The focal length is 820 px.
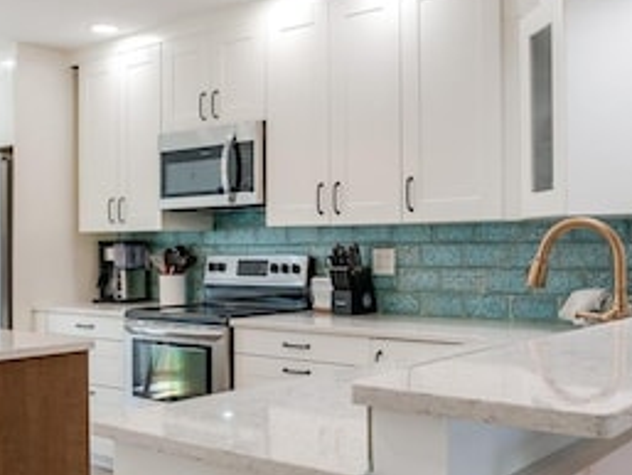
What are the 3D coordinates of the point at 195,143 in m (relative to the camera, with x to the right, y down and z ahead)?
(-0.63, -0.48, 4.34)

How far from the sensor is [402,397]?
104 centimetres

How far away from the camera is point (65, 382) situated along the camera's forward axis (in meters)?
2.81

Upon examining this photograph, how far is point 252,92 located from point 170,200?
79 cm

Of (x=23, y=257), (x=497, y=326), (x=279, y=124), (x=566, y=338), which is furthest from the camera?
(x=23, y=257)

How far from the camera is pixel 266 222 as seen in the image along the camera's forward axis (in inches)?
162

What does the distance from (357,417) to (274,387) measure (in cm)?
33

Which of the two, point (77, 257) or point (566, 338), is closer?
point (566, 338)

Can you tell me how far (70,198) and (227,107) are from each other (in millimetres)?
1466

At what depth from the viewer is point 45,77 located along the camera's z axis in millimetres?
5033

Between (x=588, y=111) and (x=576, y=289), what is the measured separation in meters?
0.87

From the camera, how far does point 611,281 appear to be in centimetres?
328

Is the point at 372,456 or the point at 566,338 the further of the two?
the point at 566,338

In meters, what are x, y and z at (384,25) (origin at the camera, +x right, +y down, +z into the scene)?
(0.30, -0.91, 3.60)

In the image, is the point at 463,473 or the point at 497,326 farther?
the point at 497,326

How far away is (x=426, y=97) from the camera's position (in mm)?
3454

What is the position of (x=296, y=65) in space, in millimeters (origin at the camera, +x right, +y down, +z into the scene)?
(-90, -810, 3929)

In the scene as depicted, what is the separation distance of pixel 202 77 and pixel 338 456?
11.2ft

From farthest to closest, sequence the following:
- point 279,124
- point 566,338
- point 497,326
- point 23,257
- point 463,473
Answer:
point 23,257
point 279,124
point 497,326
point 566,338
point 463,473

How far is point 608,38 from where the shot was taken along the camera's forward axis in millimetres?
2765

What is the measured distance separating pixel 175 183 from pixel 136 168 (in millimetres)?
395

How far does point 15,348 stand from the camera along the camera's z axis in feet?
8.68

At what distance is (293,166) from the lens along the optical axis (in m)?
3.93
